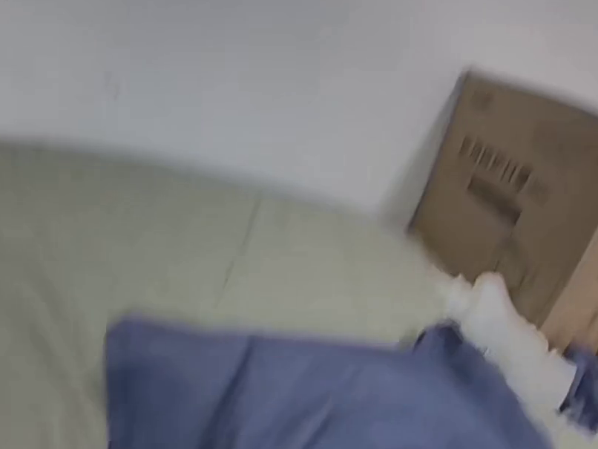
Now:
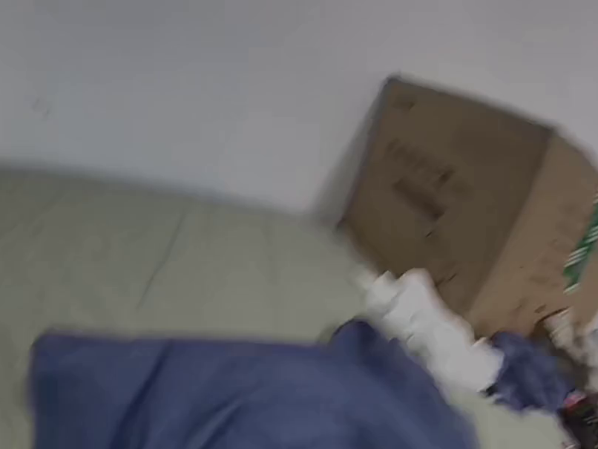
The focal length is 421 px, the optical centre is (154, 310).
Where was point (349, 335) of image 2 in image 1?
[434, 341]
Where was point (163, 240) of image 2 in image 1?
[238, 230]
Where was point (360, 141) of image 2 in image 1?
[434, 140]
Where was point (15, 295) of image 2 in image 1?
[85, 277]
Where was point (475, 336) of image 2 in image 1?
[549, 348]
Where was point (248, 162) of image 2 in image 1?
[320, 156]
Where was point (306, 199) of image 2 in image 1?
[376, 197]
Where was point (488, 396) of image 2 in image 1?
[562, 413]
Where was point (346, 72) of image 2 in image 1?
[422, 68]
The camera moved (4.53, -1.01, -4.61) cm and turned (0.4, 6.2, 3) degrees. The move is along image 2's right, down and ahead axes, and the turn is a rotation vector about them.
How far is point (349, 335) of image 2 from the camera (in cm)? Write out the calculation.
In image 1: (434, 341)
Lens distortion: too large to triangulate
Depth by eye ≈ 60.5 cm
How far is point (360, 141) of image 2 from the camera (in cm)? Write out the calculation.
In image 1: (434, 140)
Lens distortion: too large to triangulate
Depth by eye ≈ 107.6 cm
